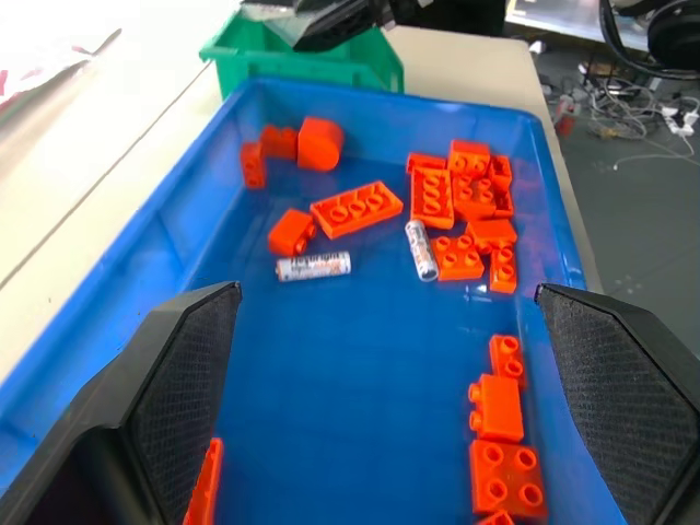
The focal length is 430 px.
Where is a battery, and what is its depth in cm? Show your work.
Position in the image: (326, 265)
Edge pixels: (276, 271), (351, 262)
Size in the image = sqrt((351 - 276)^2 + (271 - 262)^2) = 76 px
True size ≈ 4.6 cm
Distance = focal length * true size / size in the image = 430 * 4.6 / 76 = 26.0 cm
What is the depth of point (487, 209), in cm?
30.3
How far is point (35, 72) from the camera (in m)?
0.413
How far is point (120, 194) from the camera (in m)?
0.322
